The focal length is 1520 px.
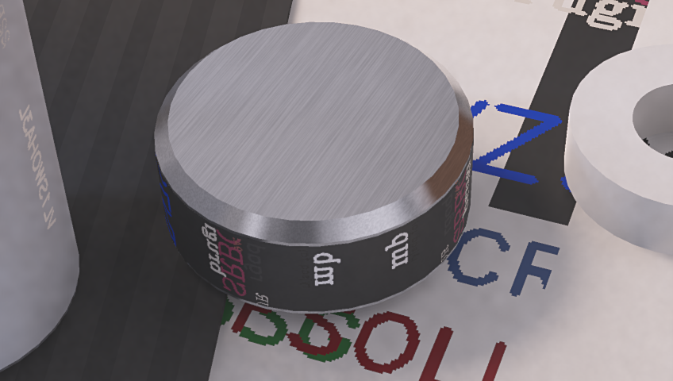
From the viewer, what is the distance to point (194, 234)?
391mm

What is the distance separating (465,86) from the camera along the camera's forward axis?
1.521ft

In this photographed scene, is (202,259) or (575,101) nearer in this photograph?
(202,259)

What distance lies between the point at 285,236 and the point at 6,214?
6.8 centimetres

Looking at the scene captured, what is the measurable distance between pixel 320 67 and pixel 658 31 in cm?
12.5

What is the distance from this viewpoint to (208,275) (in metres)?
0.399

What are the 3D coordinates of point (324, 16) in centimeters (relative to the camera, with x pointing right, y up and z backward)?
(-0.4, 5.6, -48.9)

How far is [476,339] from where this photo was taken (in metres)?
0.395

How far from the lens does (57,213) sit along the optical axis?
379 mm

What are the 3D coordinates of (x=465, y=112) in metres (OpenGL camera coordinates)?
(0.034, 0.021, -0.403)

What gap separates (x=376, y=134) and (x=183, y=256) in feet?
0.202

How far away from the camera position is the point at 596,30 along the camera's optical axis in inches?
18.91

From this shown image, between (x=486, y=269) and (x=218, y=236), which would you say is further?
(x=486, y=269)

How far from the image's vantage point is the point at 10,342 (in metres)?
0.379

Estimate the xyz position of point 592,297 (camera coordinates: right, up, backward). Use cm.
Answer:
(6.8, -2.8, -40.4)

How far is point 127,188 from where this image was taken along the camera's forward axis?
1.422ft

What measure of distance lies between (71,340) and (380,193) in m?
0.090

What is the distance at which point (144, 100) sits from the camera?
1.507 ft

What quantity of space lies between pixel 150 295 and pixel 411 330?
0.070m

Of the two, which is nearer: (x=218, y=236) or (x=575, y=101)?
(x=218, y=236)

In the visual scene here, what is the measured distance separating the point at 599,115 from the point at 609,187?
26 mm
